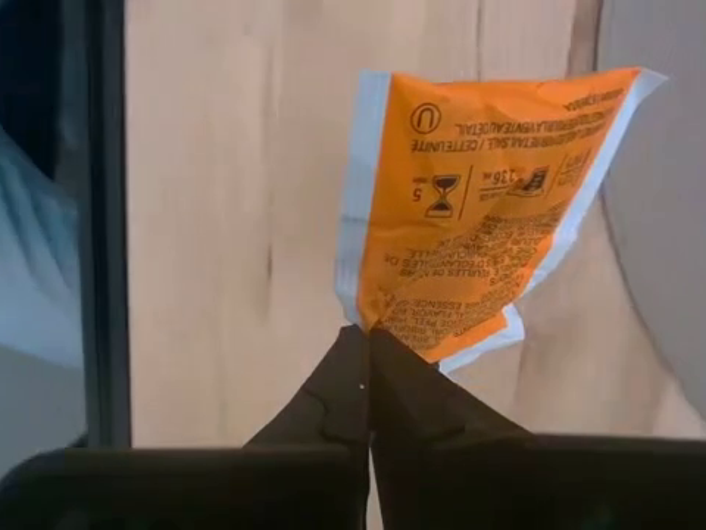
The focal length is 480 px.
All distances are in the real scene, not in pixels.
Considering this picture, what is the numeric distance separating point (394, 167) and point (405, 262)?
0.074 ft

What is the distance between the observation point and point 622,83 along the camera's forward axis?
0.085 m

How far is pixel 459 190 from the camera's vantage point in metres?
0.085

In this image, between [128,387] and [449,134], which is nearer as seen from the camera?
[449,134]

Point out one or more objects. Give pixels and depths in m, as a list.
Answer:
- orange-and-white tea sachet [486,206]: 0.089 m
- black rail [106,221]: 0.177 m

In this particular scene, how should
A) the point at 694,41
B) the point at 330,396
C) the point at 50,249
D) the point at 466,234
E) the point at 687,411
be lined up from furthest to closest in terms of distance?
the point at 50,249, the point at 687,411, the point at 694,41, the point at 466,234, the point at 330,396

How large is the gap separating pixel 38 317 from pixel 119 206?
318 millimetres

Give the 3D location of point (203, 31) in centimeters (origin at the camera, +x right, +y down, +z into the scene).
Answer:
(-5.2, -8.1, 16.2)

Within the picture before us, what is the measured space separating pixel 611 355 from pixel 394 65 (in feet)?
0.409

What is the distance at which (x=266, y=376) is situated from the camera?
0.603 feet

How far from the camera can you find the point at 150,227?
0.578ft

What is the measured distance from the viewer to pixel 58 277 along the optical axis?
412 mm

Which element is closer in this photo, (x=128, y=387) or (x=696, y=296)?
(x=696, y=296)

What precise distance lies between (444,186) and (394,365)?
0.033 m

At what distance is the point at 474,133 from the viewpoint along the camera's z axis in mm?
78

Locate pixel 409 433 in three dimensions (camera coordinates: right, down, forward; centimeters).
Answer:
(0.8, 2.4, 6.9)

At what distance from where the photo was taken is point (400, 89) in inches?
2.87

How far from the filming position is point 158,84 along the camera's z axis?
0.545ft
